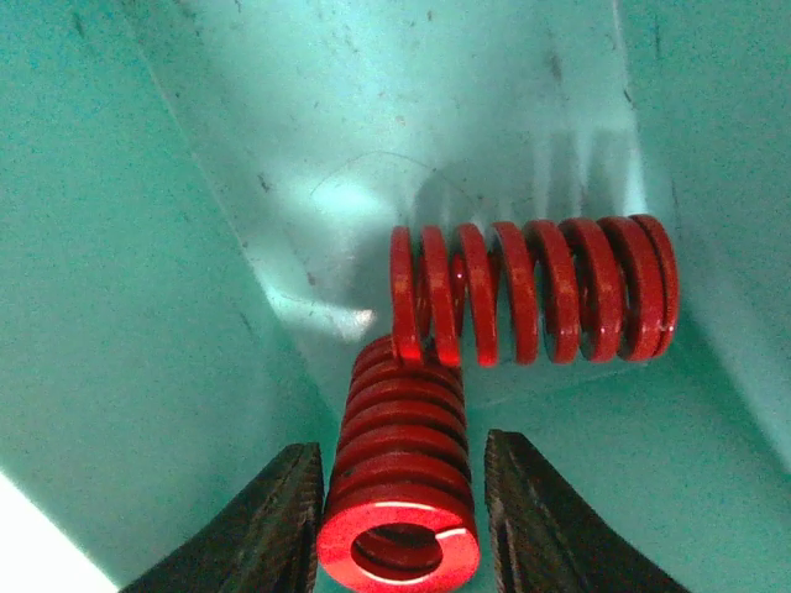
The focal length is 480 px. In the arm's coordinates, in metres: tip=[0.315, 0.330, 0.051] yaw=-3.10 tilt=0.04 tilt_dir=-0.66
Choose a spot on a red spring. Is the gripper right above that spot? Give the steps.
Red spring: at (397, 518)
Going straight down, the gripper lands at: (396, 459)
Offset right in the picture ≈ 0.001 m
Offset up in the picture ≈ 0.001 m
Picture right, in the arm's axes = (cos(yaw), sin(yaw)) = (cos(-3.10), sin(-3.10)) = (-0.999, -0.042)
Picture up, in the arm's axes = (-sin(yaw), cos(yaw)) = (0.042, -0.999)
Move = offset right × picture right + offset up × picture up = 0.001 × (-0.999, -0.042) + 0.001 × (0.042, -0.999) = (-0.001, -0.001) m
Goal = tip + move = (0.315, 0.330) + (-0.001, -0.001) = (0.314, 0.329) m
Distance to move = √((-0.001)² + (-0.001)²) = 0.001 m
Lined up (within 0.02 m)? 0.001 < 0.02, so yes
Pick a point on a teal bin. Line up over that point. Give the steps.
Teal bin: at (215, 161)
Going straight down, the gripper lands at: (396, 459)
Offset right in the picture ≈ -0.041 m
Offset up in the picture ≈ 0.053 m
Picture right, in the arm's axes = (cos(yaw), sin(yaw)) = (cos(-3.10), sin(-3.10)) = (-0.999, -0.042)
Picture up, in the arm's axes = (-sin(yaw), cos(yaw)) = (0.042, -0.999)
Move = offset right × picture right + offset up × picture up = -0.041 × (-0.999, -0.042) + 0.053 × (0.042, -0.999) = (0.043, -0.051) m
Goal = tip + move = (0.315, 0.330) + (0.043, -0.051) = (0.358, 0.279) m
Distance to move = √(0.043² + (-0.051)²) = 0.067 m
Lined up before moving (within 0.02 m)? 0.067 ≥ 0.02, so no
